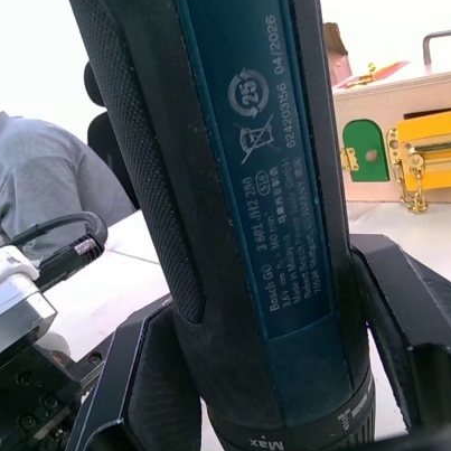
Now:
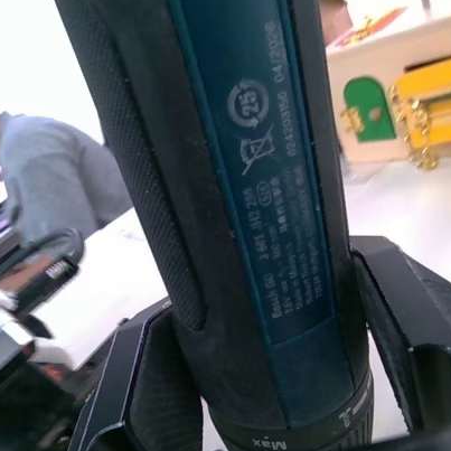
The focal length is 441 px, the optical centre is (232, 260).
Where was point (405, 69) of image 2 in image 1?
[404, 116]
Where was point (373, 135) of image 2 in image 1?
[367, 176]
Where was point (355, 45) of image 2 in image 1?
[357, 88]
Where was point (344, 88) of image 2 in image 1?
[343, 129]
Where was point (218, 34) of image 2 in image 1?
on the gripper
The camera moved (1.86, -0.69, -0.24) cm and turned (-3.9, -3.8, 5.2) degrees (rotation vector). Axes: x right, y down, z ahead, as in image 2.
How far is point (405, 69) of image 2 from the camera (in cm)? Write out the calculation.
Same point in image 1: (404, 116)
Lens distortion: small
With the camera's turn undone = (404, 116) rotated by (3.9, 3.8, -5.2) degrees = (428, 60)
Shift in x = 428 - 405 = 23 px
Pixels from centre = 428 - 232 = 196 px
Depth = (focal length * move right - pixels from centre * move ahead) / shift = (441 * 1.86 - 196 * (-0.24)) / 23 = (820.26 - (-47.04)) / 23 = 867.3 / 23 = 37.7 cm
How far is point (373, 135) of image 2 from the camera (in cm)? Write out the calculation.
Same point in image 1: (367, 176)
Lens distortion: small
With the camera's turn undone = (367, 176) rotated by (3.9, 3.8, -5.2) degrees = (392, 128)
Shift in x = 392 - 373 = 19 px
Pixels from centre = 392 - 232 = 160 px
Depth = (focal length * move right - pixels from centre * move ahead) / shift = (441 * 1.86 - 160 * (-0.24)) / 19 = (820.26 - (-38.4)) / 19 = 858.66 / 19 = 45.2 cm
